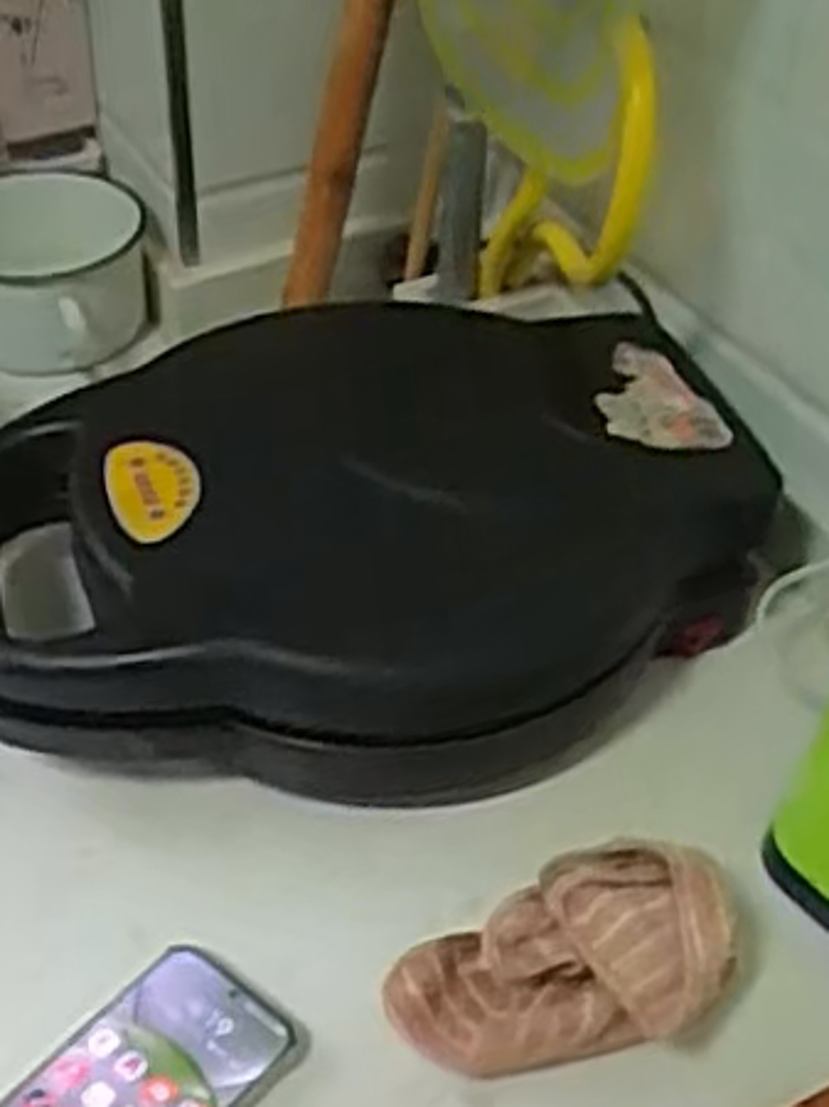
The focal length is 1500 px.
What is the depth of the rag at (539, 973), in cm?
63.6
